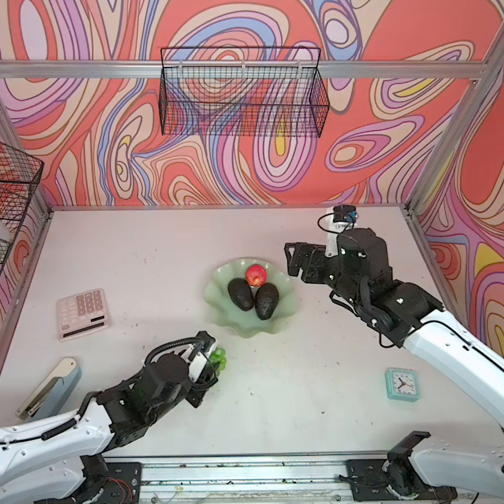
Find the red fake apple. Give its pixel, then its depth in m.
(256, 275), 0.983 m
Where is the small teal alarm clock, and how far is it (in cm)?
(402, 384), 85.7 cm
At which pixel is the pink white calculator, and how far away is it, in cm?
(89, 313), 96.9 cm
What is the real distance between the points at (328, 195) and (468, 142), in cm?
40.0
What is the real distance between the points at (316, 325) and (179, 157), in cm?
61.1
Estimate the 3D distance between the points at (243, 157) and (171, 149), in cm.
21.4
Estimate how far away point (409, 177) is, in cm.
121.7
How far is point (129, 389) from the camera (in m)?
0.659
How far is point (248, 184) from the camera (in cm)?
122.8
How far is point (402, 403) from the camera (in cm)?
86.0
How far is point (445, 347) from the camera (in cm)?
49.0
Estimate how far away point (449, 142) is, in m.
1.078
